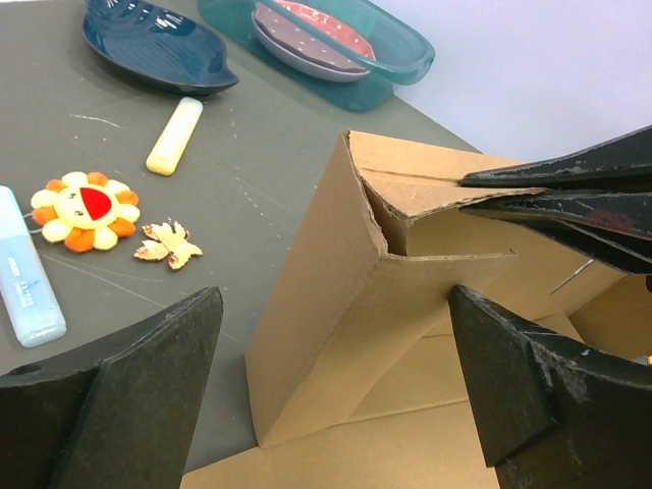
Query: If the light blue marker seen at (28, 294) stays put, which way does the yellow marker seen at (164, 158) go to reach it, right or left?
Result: left
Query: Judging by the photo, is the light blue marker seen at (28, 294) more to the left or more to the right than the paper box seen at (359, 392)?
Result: left
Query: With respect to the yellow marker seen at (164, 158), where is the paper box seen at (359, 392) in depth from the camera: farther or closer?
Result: closer
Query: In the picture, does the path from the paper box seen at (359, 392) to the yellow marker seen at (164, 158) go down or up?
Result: up
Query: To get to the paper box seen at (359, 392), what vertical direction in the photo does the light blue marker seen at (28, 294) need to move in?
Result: down
